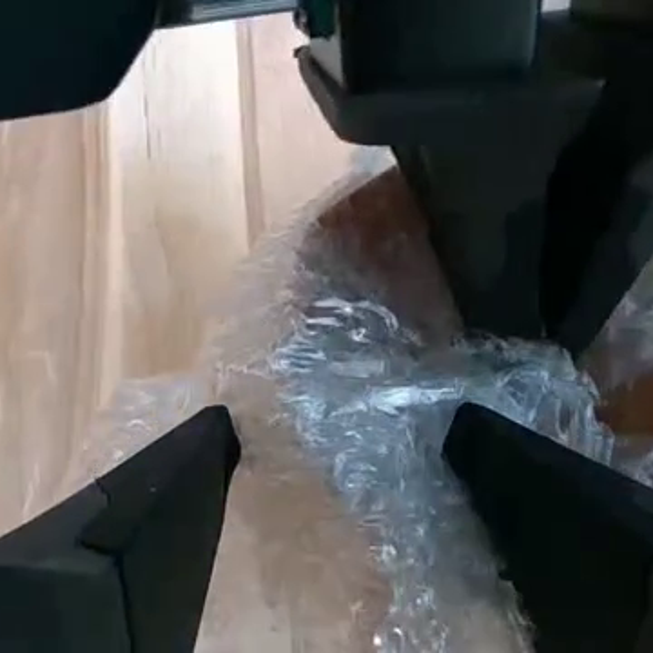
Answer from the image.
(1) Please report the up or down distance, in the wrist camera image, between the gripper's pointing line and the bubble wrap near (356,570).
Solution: down 0.016 m
